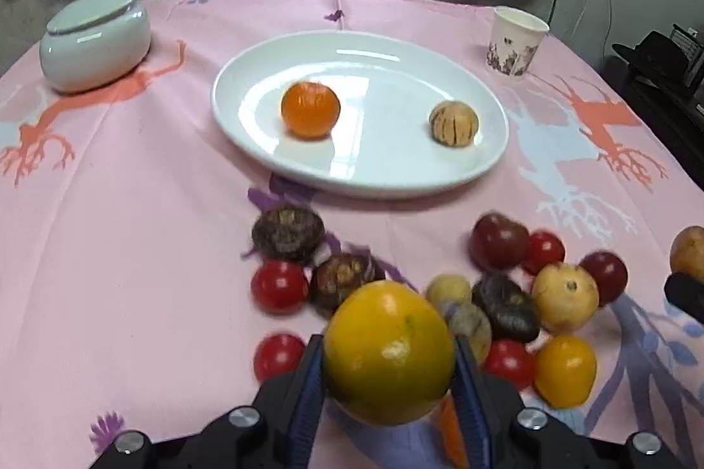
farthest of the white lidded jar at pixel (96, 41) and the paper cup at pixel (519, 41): paper cup
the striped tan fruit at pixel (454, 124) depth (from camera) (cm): 30.5
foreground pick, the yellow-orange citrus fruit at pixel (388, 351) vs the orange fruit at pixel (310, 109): yellow-orange citrus fruit
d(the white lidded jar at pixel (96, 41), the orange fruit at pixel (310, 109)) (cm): 25.3
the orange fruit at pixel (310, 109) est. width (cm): 4.5
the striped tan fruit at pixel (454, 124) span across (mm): 42
